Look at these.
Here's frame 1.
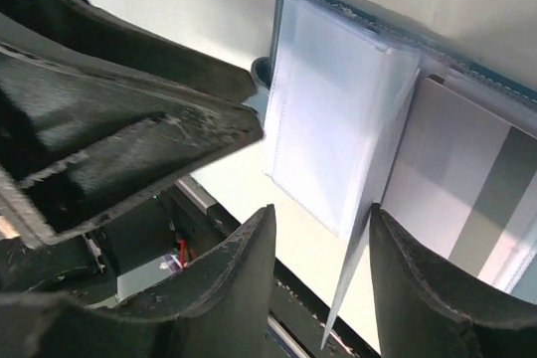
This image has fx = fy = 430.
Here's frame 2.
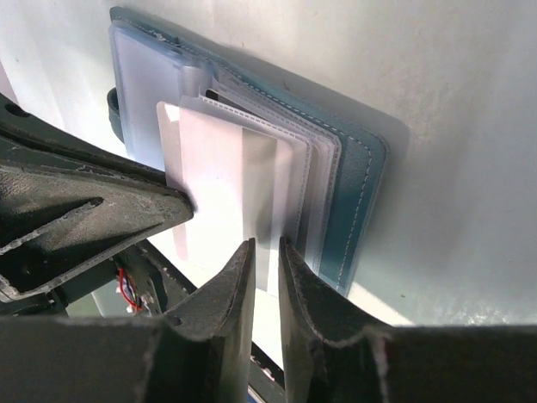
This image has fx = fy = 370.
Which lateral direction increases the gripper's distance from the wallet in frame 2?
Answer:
right
